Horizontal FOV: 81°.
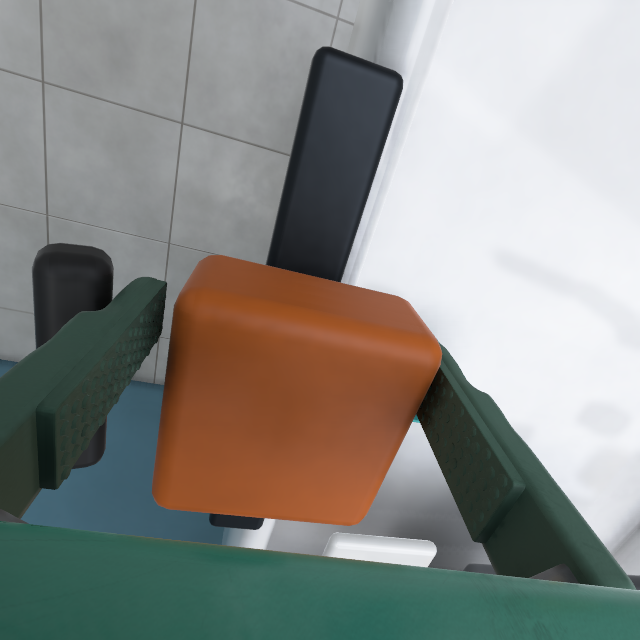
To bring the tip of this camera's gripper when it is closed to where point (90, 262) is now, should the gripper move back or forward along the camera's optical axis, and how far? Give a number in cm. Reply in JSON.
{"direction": "back", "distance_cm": 3.9}

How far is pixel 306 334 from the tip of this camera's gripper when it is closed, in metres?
0.039

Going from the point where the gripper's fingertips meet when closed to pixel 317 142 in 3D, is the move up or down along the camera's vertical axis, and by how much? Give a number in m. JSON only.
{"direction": "up", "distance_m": 0.073}

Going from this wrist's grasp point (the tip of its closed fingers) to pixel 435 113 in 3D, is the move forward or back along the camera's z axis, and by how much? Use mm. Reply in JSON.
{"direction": "forward", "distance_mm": 120}

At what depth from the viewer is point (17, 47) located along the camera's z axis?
2.627ft

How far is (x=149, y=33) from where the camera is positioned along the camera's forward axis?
0.811 meters

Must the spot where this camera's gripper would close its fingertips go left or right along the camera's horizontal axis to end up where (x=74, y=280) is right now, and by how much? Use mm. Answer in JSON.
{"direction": "left", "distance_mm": 59}

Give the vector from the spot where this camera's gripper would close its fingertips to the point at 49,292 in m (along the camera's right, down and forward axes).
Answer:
(-0.066, -0.014, -0.042)

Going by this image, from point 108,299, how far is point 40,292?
0.017m

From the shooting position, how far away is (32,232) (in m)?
0.971

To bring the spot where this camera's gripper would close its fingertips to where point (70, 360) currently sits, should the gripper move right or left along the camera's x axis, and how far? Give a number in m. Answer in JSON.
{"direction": "left", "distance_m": 0.044}

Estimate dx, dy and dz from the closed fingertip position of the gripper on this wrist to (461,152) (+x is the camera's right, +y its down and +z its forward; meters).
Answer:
(0.115, -0.131, 0.133)

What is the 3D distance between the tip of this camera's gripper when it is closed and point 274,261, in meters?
0.036

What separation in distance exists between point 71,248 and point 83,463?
0.080 m

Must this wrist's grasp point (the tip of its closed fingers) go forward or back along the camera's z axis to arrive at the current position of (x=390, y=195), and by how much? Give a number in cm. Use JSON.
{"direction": "forward", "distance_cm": 14.2}

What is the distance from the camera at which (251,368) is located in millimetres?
110

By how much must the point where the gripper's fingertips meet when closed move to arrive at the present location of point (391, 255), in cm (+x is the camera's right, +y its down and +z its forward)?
(6.9, -6.0, 16.5)

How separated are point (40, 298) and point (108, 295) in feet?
0.055

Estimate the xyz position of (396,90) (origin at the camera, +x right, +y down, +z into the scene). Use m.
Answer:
(0.028, -0.083, 0.136)

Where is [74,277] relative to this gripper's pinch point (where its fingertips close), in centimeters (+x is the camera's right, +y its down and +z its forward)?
(-5.9, -1.8, -4.1)
